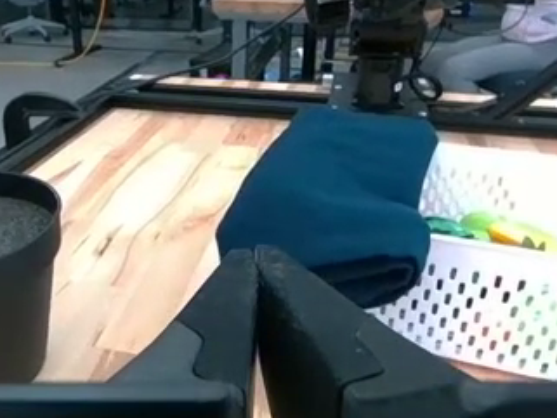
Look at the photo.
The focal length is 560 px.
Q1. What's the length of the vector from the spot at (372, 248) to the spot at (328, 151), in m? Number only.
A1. 0.104

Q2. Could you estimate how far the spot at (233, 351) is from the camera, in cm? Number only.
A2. 6.7

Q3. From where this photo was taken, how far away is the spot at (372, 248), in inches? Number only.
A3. 11.6

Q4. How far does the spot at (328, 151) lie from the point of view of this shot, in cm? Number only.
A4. 37.9

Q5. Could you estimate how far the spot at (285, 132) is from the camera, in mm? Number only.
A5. 421

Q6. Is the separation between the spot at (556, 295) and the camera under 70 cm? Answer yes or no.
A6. yes

